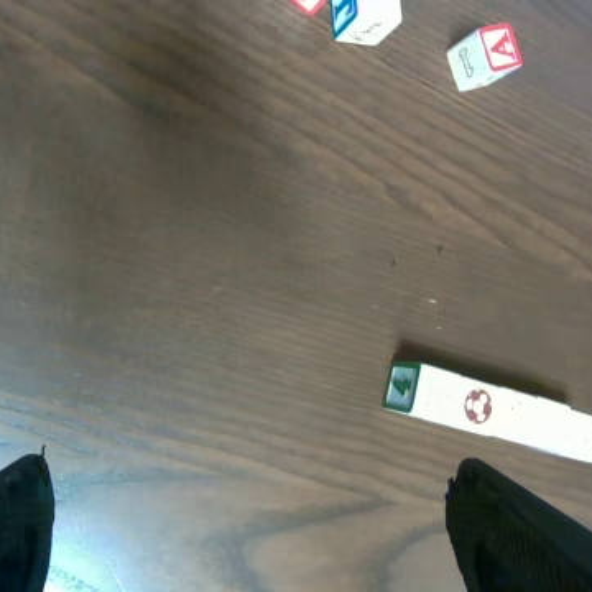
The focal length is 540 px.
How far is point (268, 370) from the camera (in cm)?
30.1
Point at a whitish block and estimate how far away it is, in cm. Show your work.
Position in the image: (436, 395)
Opposite edges: (488, 436), (502, 389)
Apparent span = √((502 - 488)² + (436 - 389)²) = 49 px
Actual span ≈ 2.9 cm
Depth = focal length · actual span / apparent span = 540 · 2.9 / 49 = 32.0 cm
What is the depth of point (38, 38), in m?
0.27
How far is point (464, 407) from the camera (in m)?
0.31
